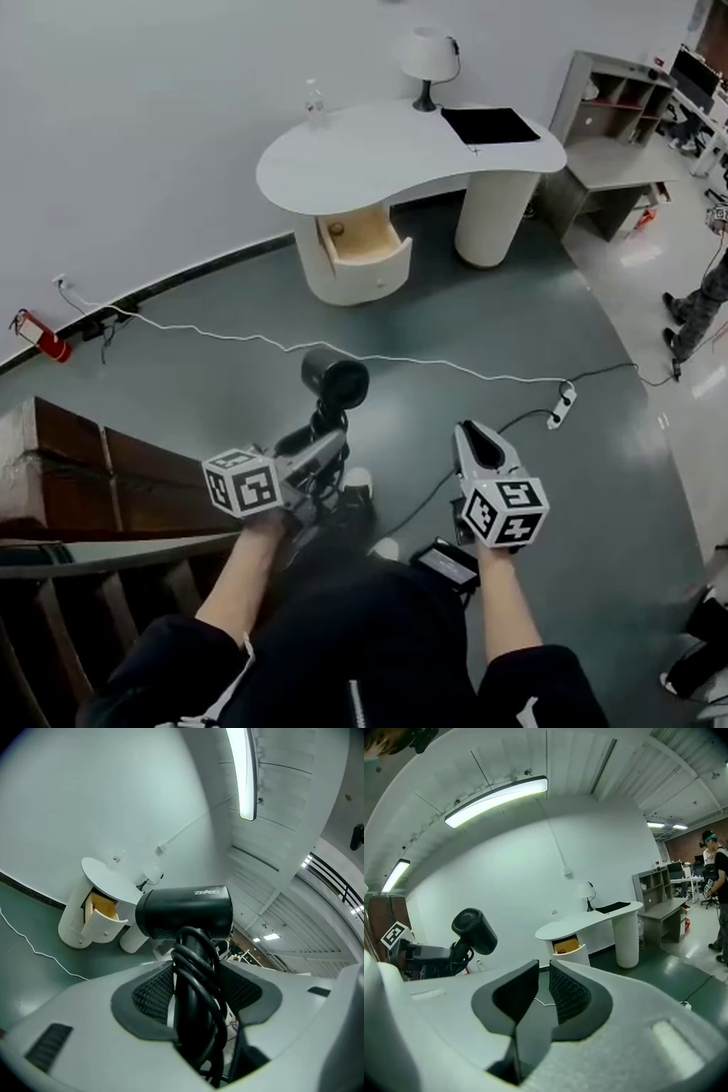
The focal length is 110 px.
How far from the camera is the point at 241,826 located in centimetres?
135.3

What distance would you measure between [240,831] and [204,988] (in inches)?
87.66

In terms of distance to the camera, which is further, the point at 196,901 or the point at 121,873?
the point at 121,873

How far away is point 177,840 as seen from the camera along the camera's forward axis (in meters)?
1.275

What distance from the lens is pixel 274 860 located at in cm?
129.2

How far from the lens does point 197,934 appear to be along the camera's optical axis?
11.4 cm

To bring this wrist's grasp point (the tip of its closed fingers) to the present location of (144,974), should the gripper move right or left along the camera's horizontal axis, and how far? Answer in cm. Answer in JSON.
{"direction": "left", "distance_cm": 5.3}

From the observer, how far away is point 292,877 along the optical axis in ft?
3.364

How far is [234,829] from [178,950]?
7.393 ft

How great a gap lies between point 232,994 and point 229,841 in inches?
95.90

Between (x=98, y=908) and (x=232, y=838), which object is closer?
(x=98, y=908)

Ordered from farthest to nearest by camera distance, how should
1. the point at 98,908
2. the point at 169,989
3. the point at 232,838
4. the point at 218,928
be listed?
the point at 232,838
the point at 98,908
the point at 218,928
the point at 169,989

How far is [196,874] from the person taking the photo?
196.5 centimetres

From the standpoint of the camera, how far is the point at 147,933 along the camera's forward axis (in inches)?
5.65

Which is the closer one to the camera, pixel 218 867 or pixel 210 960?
pixel 210 960

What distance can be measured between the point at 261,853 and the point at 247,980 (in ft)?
7.117

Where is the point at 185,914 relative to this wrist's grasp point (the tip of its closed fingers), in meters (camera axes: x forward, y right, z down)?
(0.018, -0.018, -0.048)

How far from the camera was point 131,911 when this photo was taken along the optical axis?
1608 millimetres

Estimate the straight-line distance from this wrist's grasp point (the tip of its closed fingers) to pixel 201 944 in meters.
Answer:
0.017

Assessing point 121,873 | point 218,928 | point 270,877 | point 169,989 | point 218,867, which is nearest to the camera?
point 169,989

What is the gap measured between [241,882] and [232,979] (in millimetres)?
3215

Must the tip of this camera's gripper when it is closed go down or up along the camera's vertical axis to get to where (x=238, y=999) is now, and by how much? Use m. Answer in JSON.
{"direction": "down", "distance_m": 0.026}

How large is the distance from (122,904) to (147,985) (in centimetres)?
160.1

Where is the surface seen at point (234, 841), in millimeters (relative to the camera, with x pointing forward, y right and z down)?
(1744, 1014, -1373)

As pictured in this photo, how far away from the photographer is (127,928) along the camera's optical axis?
1773 mm

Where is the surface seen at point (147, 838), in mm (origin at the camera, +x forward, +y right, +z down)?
(1056, -400, -790)

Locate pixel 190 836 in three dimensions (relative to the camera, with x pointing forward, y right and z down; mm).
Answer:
(1338, 103, -1029)
